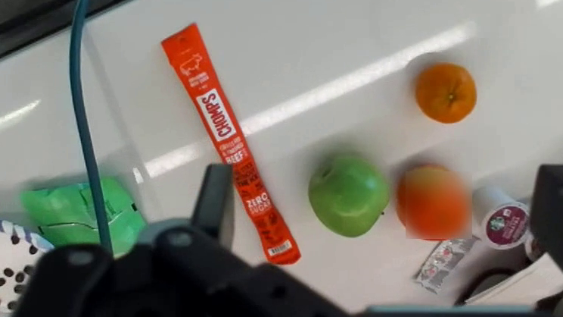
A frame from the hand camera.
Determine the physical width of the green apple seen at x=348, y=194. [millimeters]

71 millimeters.

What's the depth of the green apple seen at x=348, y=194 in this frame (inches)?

18.9 inches.

